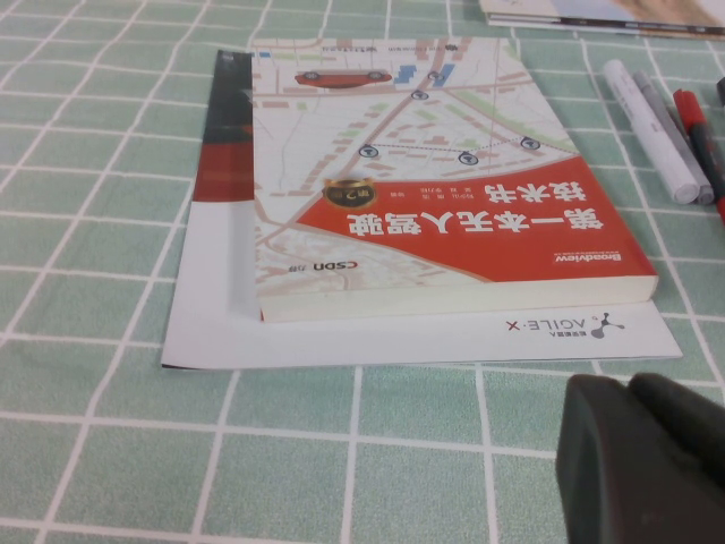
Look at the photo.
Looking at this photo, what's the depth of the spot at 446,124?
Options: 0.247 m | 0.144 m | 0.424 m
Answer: 0.424 m
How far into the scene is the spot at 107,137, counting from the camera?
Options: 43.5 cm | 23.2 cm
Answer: 43.5 cm
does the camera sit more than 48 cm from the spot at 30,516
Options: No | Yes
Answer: No
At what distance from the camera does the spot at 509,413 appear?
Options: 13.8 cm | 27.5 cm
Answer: 27.5 cm
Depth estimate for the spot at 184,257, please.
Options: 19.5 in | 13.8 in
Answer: 13.8 in
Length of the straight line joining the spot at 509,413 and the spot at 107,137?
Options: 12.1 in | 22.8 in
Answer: 12.1 in
